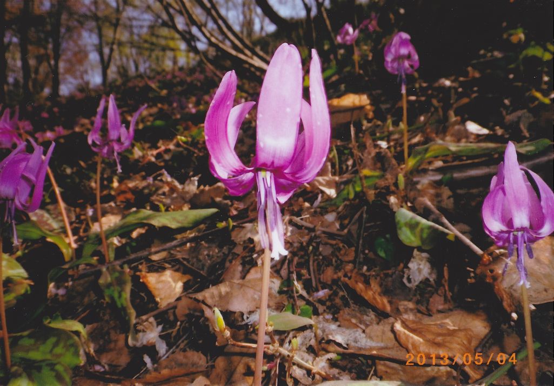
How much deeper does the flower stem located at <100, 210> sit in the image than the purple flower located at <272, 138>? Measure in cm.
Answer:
16.4
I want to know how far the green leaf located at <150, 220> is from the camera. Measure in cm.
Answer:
25.8
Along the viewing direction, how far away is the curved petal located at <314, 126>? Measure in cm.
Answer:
11.9
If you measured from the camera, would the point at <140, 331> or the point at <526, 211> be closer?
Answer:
point at <526, 211>
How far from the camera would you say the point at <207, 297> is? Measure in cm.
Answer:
21.9
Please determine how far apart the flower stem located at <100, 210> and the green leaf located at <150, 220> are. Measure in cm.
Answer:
5.2
